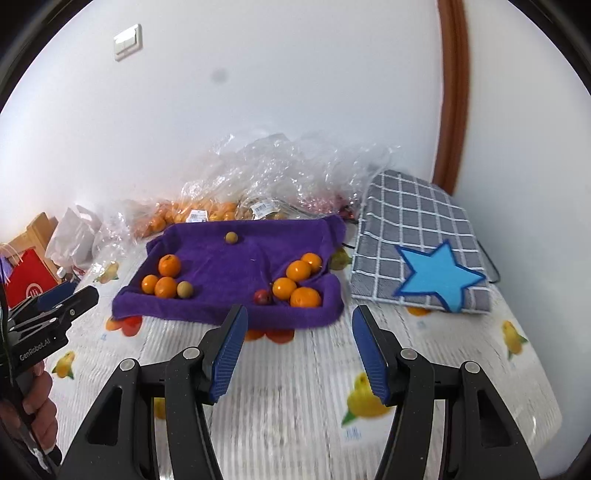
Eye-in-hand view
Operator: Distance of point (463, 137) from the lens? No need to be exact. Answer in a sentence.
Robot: Point (463, 137) is at a depth of 42cm.
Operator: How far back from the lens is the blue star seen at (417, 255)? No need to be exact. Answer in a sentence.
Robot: The camera is separated from the blue star seen at (417, 255) by 35cm.
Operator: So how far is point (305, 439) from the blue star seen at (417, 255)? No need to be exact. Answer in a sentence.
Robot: Going straight from point (305, 439) to the blue star seen at (417, 255) covers 32cm.
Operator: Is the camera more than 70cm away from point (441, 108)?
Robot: No
